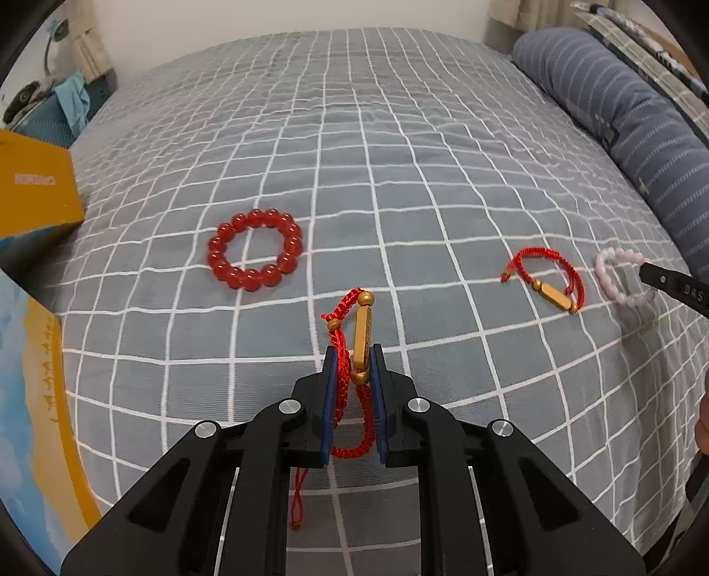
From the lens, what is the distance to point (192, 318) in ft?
0.510

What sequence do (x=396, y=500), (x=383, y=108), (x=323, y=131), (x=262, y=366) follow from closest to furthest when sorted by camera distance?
(x=396, y=500) < (x=262, y=366) < (x=323, y=131) < (x=383, y=108)

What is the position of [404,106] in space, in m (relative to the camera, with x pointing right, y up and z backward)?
(0.079, 0.281, -0.341)

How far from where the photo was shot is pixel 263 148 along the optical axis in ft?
0.874

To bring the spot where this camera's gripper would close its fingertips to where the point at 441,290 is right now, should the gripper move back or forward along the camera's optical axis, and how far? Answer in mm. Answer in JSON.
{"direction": "forward", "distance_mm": 35}

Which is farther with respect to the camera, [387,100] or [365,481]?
[387,100]

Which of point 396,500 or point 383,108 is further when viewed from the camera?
point 383,108

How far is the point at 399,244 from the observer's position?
185 millimetres

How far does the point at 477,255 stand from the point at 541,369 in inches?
3.61

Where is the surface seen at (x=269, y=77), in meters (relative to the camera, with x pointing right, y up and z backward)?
(-0.179, 0.458, -0.431)

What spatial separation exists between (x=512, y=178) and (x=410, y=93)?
26.8 cm

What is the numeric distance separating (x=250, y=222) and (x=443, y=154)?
0.215 metres

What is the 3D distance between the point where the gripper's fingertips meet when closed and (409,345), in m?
0.036

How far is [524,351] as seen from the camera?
14.3 centimetres

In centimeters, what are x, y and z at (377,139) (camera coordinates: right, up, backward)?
(2.8, 17.1, -27.4)

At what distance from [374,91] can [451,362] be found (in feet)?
1.459

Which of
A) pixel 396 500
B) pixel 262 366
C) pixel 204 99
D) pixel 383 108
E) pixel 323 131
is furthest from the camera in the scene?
pixel 204 99

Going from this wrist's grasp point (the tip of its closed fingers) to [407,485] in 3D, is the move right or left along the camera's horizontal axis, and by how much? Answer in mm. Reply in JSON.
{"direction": "right", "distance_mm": 28}

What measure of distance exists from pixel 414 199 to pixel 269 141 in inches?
7.51

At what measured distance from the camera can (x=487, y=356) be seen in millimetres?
142

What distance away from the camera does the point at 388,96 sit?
0.360 metres

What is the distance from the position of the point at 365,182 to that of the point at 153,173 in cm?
27.3

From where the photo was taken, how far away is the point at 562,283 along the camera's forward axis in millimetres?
170

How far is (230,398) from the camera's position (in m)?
0.130

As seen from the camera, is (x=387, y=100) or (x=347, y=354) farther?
(x=387, y=100)

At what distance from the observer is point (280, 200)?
0.699ft

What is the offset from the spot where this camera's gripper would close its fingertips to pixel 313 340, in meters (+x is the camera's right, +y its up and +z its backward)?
(-0.021, 0.007, -0.018)
